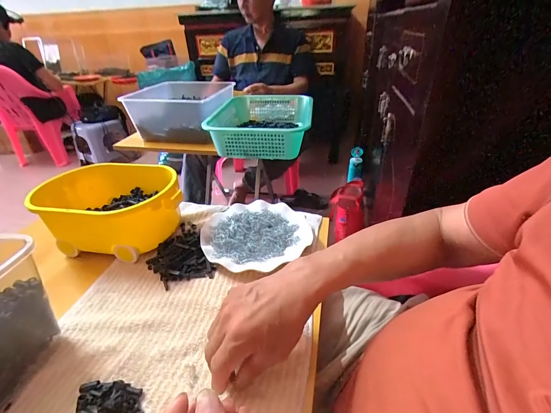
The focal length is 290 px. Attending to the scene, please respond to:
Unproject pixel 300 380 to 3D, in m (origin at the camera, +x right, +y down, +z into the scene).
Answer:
(0.027, 0.188, 0.310)

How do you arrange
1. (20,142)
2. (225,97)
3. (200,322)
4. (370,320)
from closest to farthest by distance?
(200,322) → (370,320) → (225,97) → (20,142)

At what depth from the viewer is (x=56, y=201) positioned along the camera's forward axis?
48.6cm

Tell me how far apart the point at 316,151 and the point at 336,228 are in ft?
2.934

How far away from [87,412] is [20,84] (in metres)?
2.107

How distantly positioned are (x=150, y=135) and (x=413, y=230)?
85.9 centimetres

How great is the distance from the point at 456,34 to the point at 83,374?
82.3 centimetres

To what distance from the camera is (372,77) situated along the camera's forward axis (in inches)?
56.29

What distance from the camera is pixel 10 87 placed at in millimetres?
1657

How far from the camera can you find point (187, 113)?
94.6 centimetres

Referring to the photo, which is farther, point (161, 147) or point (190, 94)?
point (190, 94)

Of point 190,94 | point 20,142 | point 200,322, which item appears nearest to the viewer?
point 200,322

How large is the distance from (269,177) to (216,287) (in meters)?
1.035

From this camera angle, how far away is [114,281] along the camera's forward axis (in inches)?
17.15

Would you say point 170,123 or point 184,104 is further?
point 170,123

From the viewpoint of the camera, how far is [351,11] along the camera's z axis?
5.729 ft

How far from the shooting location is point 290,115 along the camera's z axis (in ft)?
3.605

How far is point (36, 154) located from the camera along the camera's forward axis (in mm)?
2054

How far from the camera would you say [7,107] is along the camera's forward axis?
68.96 inches

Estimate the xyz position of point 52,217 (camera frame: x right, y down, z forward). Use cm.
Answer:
(-33.5, 1.7, 43.1)

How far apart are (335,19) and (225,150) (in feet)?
4.476

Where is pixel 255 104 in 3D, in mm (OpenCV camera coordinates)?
(-77, -388, 1090)

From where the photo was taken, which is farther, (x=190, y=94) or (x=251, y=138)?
(x=190, y=94)
